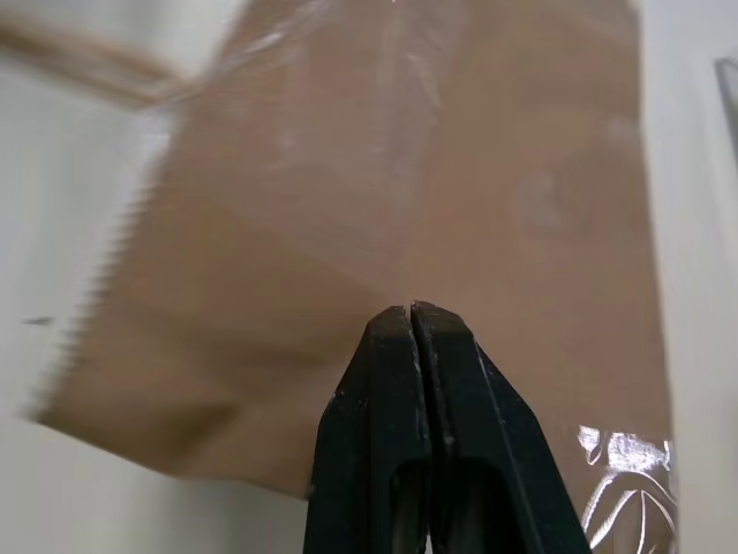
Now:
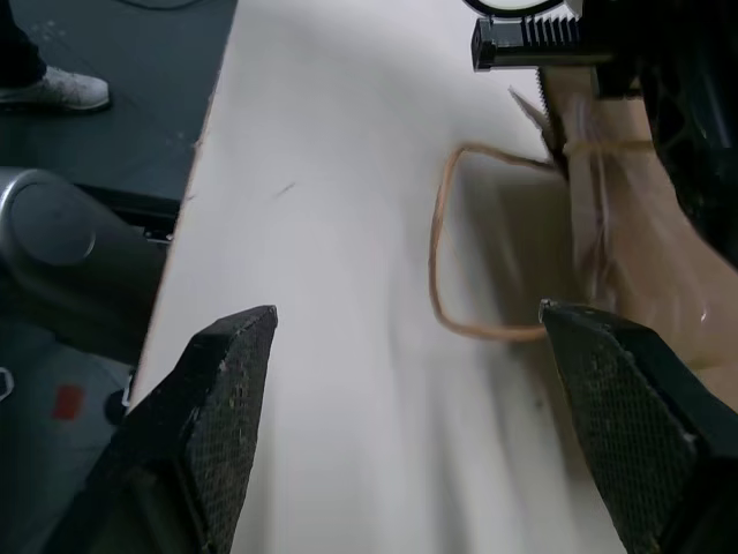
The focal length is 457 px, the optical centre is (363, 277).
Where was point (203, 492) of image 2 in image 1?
on the gripper
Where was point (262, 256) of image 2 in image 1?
out of view
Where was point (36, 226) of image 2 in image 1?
out of view
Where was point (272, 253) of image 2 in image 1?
out of view
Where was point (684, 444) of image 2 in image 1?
on the gripper
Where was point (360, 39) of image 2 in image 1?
out of view
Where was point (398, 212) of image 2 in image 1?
out of view
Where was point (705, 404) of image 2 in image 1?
on the gripper
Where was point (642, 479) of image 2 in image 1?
on the gripper
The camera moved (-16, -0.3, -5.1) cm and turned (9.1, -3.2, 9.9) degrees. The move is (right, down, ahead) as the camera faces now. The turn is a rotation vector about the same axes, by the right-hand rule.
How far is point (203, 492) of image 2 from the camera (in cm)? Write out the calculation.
Match in image 1: it moves with the camera, so can't triangulate
Estimated depth ~ 6.1 cm
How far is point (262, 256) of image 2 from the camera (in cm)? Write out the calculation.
Match in image 1: out of view, so can't triangulate
Estimated depth ~ 18.8 cm
